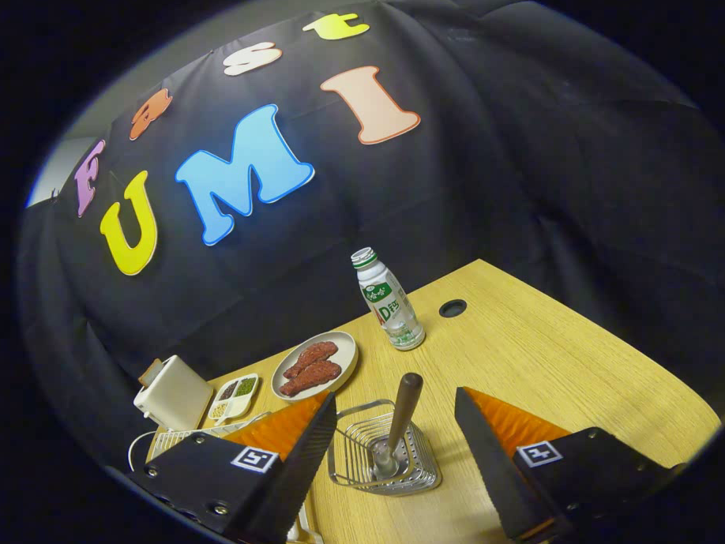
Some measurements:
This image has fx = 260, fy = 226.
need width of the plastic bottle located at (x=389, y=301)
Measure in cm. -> 6.3cm.
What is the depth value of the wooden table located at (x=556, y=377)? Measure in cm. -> 25.0cm.
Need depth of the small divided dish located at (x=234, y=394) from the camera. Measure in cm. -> 48.4cm.
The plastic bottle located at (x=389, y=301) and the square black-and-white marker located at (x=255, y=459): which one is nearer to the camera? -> The square black-and-white marker.
